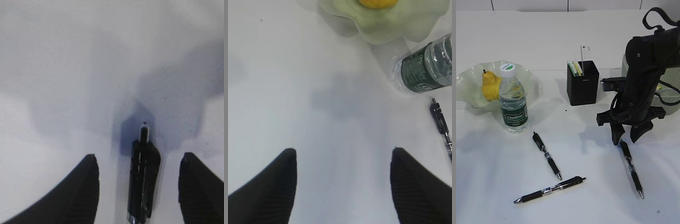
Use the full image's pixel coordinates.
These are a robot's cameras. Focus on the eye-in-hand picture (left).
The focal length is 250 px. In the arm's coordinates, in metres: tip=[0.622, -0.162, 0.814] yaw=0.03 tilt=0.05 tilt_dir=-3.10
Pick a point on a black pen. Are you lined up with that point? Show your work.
Black pen: pixel (143, 184)
Where the gripper would land: (137, 152)
Error right in the picture ≈ 0.003 m
Error up in the picture ≈ -0.018 m
Picture right, in the arm's axes = (cos(yaw), sin(yaw)) = (cos(0.03), sin(0.03)) = (1.000, 0.030)
Picture up, in the arm's axes = (-sin(yaw), cos(yaw)) = (-0.030, 1.000)
Move = error right × picture right + error up × picture up = 0.003 × (1.000, 0.030) + (-0.018) × (-0.030, 1.000) = (0.004, -0.018) m
New position = tip + move = (0.622, -0.162) + (0.004, -0.018) = (0.626, -0.180) m
Distance to move = √(0.004² + (-0.018)²) = 0.018 m
Lined up (within 0.02 m)? 0.018 < 0.02, so yes
